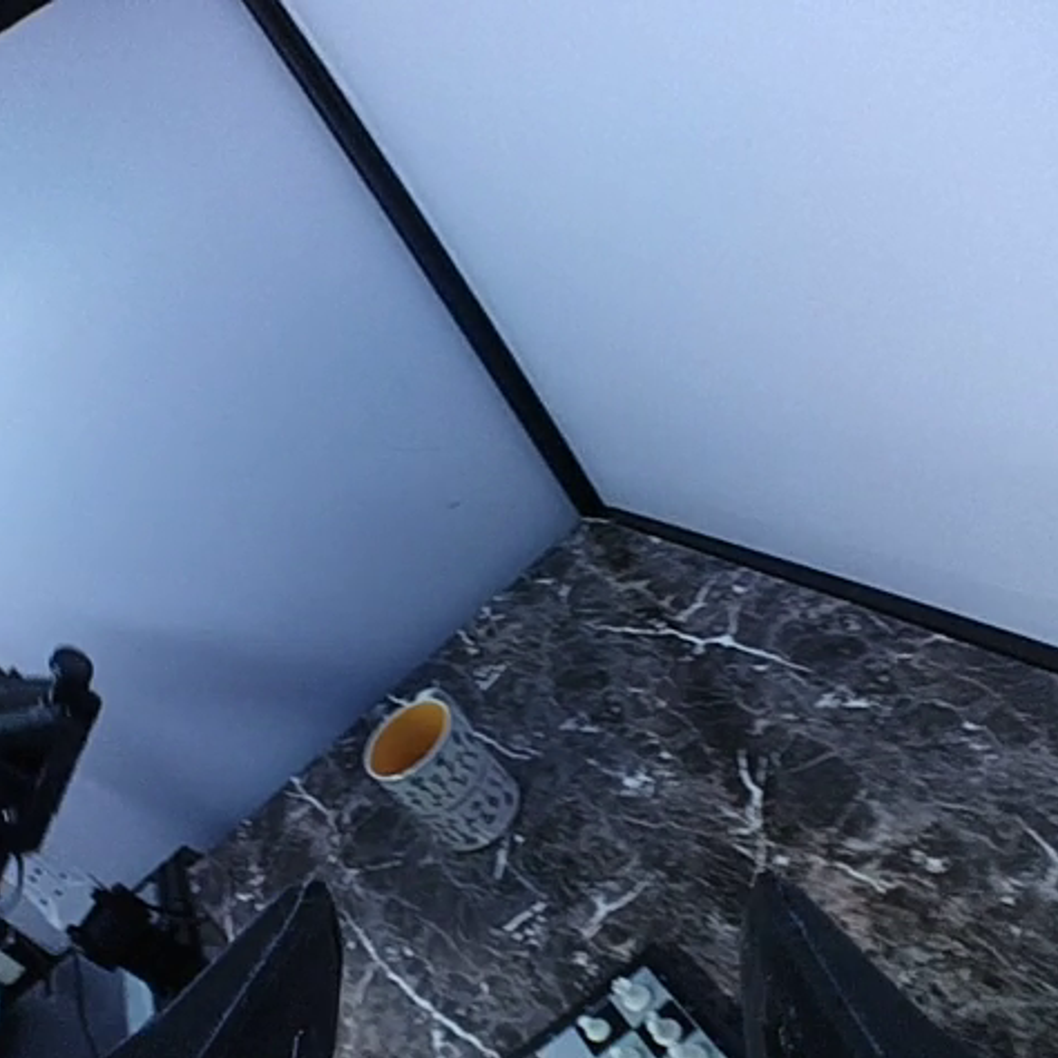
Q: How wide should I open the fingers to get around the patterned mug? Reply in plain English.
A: About 81 millimeters.
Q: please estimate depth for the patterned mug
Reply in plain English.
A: Roughly 614 millimeters from the viewpoint.
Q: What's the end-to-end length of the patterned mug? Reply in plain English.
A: Around 145 millimeters, longest side.
